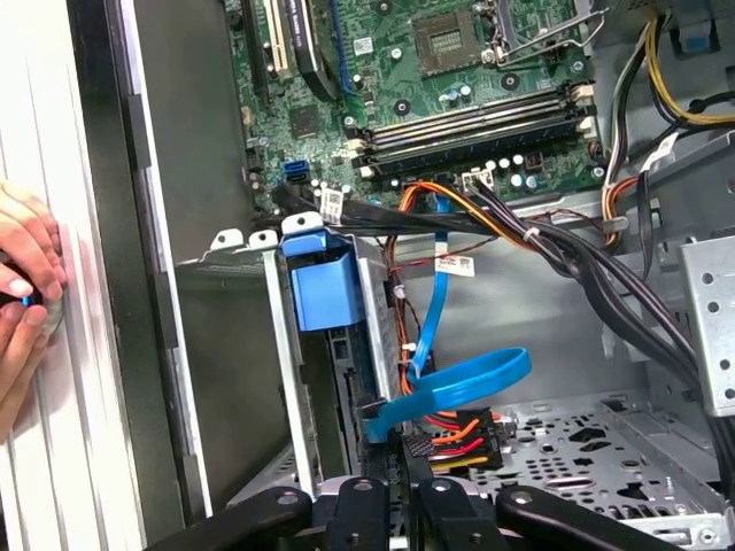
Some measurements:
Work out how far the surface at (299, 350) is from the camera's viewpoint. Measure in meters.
0.194 m

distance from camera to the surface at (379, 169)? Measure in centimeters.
30.4 cm

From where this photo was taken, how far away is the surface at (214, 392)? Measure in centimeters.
23.7 cm

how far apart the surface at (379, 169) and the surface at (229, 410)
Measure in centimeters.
17.7 cm

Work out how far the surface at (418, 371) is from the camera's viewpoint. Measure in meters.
0.249 m

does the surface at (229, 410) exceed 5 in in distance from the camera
yes

